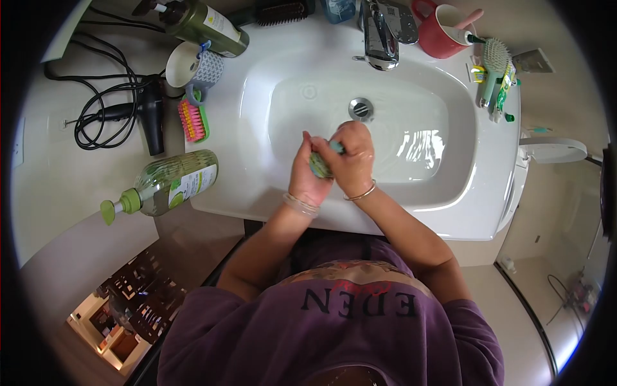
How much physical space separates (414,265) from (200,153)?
465 millimetres

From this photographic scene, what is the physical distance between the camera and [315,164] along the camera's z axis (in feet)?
1.079

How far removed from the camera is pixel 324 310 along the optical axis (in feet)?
0.598

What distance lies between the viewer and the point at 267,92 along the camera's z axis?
15.67 inches

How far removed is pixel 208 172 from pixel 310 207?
0.215m

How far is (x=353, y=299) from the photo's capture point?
20.6 centimetres

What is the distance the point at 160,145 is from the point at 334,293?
1.655 ft

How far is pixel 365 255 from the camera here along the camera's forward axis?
0.357m

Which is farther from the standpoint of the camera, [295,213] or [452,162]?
[452,162]

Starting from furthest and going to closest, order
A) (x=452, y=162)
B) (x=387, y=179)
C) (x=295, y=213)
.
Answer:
(x=387, y=179) → (x=452, y=162) → (x=295, y=213)

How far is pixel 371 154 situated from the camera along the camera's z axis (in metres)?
0.284

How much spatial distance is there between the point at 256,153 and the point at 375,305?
37.0 centimetres

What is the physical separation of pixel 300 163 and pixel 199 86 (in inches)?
10.92

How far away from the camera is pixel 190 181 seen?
11.85 inches

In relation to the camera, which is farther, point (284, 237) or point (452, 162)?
point (452, 162)

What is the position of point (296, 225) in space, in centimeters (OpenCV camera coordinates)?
(-2.8, 5.4, 32.3)

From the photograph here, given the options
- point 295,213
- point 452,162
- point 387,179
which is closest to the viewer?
point 295,213

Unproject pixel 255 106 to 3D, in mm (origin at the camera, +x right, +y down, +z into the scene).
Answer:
(-126, -187, 387)

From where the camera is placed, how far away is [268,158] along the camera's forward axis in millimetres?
452

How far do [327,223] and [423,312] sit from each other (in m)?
0.263

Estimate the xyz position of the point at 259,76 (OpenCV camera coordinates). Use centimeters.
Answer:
(-11.5, -24.9, 35.9)

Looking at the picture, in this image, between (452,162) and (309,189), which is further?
(452,162)

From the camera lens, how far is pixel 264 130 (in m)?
0.430
